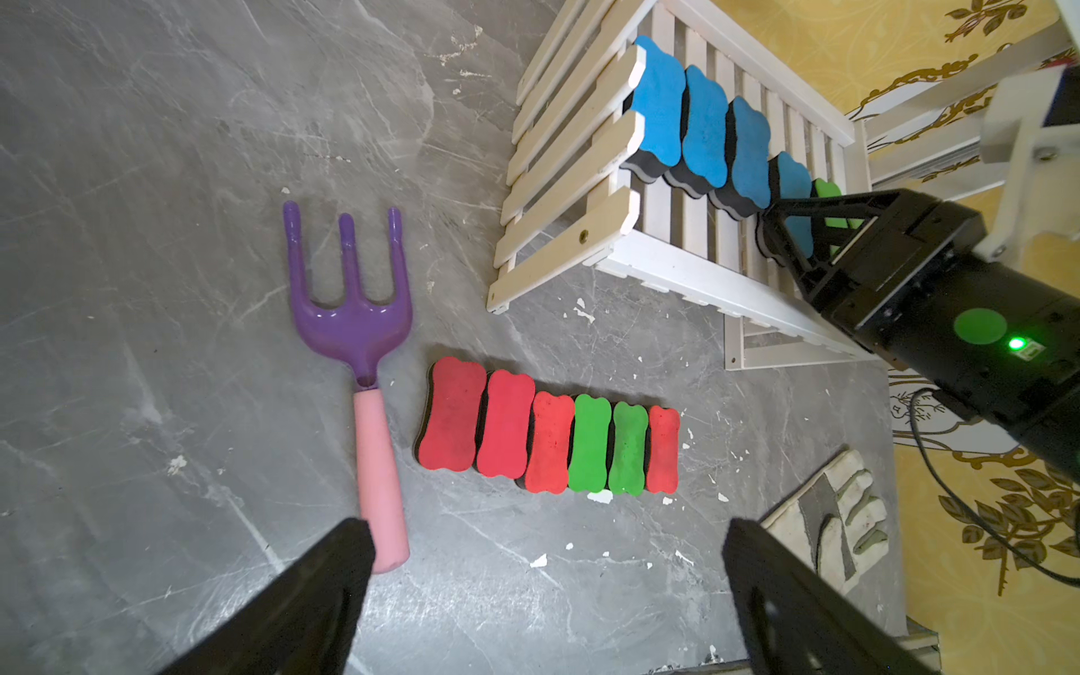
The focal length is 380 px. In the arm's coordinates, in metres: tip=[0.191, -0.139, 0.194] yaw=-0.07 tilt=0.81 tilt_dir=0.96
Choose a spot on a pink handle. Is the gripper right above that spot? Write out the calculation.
Pink handle: at (381, 484)
Going straight down, the gripper lands at: (410, 456)
Gap right in the picture ≈ -0.020 m
Gap up in the picture ≈ -0.012 m
Picture right, in the arm's axes = (cos(yaw), sin(yaw)) = (cos(-0.07), sin(-0.07)) = (0.998, -0.070)
Picture up, in the arm's axes = (-sin(yaw), cos(yaw)) = (0.070, 0.998)
Move = gap right × picture right + gap up × picture up = -0.020 × (0.998, -0.070) + (-0.012) × (0.070, 0.998) = (-0.021, -0.011) m
Target = tip + move = (0.191, -0.139) + (-0.021, -0.011) = (0.170, -0.150) m
Length of the move = √((-0.021)² + (-0.011)²) = 0.024 m
Lined up (within 0.02 m)? 0.024 ≥ 0.02, so no
